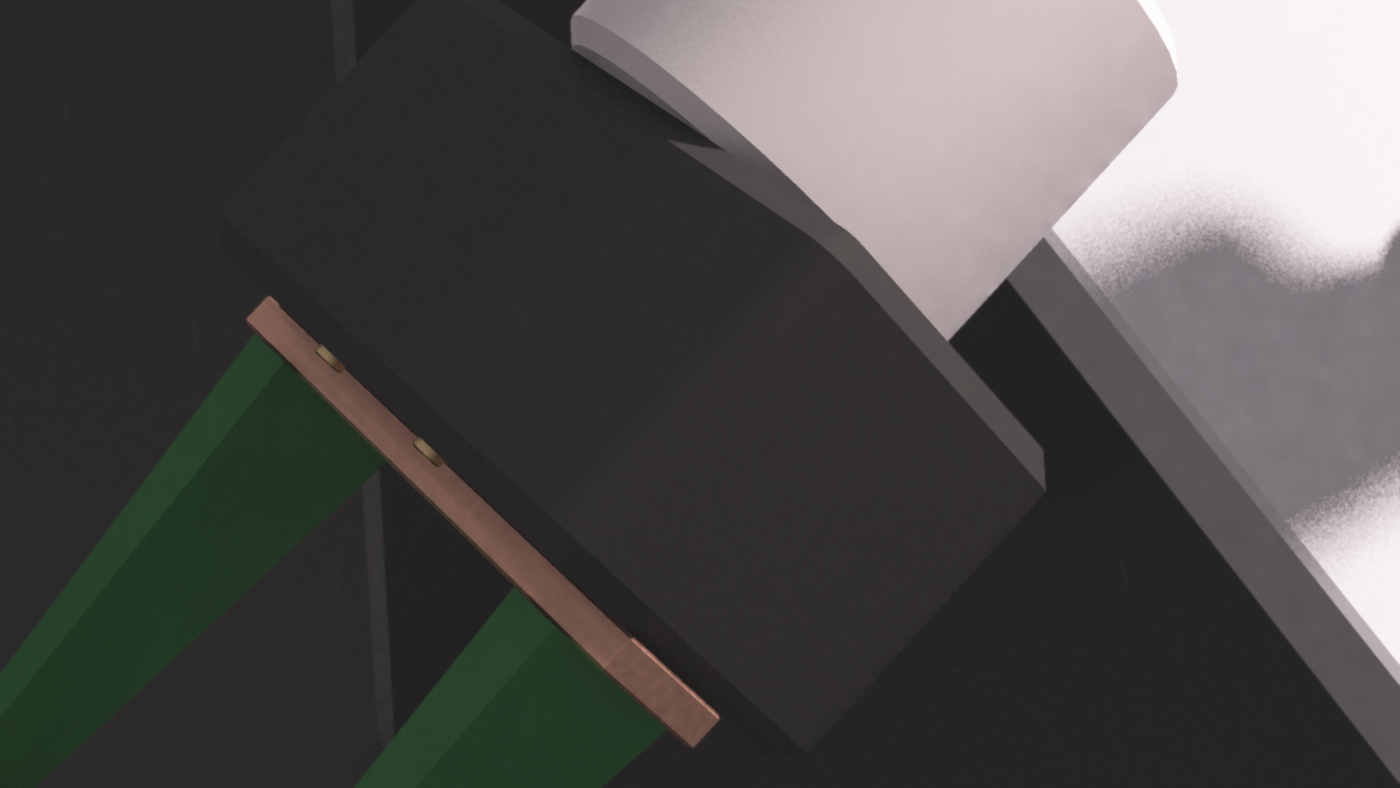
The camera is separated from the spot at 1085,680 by 161.2 centimeters.
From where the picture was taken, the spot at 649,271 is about 42.0 centimeters away.
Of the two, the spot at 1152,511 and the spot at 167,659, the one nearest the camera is the spot at 167,659.
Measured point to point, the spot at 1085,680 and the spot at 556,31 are 54.9 centimeters apart.
